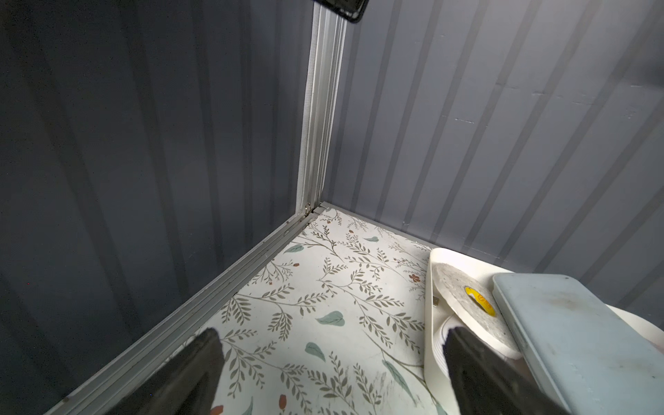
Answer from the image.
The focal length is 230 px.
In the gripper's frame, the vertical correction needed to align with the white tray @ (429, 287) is 12 cm down.
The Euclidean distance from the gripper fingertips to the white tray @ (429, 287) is 22 cm.
